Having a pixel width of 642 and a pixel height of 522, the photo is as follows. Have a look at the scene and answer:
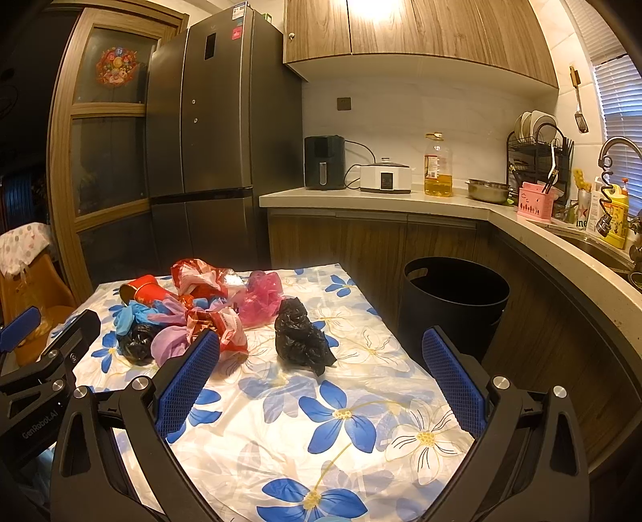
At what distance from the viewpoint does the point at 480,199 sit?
1077 mm

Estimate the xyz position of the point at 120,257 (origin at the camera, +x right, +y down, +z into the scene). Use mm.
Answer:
(-1128, -34, 1070)

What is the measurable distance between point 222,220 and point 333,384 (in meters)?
0.927

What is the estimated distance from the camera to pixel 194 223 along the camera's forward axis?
108.3 centimetres

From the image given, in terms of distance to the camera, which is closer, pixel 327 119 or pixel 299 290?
pixel 299 290

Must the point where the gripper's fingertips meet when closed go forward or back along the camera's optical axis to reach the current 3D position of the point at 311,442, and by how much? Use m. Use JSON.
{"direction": "forward", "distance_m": 0.092}

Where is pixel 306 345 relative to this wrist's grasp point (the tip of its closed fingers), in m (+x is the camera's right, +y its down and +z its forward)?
(-0.018, 0.073, 0.188)

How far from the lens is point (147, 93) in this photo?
91.4 centimetres

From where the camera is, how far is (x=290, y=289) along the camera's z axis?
0.570 meters

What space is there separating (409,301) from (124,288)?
587 millimetres

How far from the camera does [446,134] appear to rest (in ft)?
3.888

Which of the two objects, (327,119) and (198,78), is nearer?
(198,78)

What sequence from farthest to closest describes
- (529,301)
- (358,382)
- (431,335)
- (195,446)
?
(529,301), (358,382), (195,446), (431,335)

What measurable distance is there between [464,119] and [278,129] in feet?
3.580

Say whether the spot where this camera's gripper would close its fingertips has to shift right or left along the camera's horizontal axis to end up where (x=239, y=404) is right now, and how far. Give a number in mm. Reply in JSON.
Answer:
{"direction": "left", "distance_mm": 100}

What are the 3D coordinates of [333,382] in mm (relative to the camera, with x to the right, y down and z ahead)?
(18, 157, 299)

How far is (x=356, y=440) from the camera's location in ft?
0.723

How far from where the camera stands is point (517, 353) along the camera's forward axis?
49.0cm

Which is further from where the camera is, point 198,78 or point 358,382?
point 198,78

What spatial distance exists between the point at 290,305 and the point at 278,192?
923 millimetres

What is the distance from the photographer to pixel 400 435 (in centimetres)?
21.8

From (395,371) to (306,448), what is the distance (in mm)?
164

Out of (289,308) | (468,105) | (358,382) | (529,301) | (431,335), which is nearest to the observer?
(431,335)

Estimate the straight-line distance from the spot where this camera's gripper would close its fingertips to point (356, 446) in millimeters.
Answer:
186

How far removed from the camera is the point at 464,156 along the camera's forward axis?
1.197m

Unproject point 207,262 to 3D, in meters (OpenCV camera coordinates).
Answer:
(-0.555, -0.002, 1.145)

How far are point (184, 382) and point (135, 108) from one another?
161.9 cm
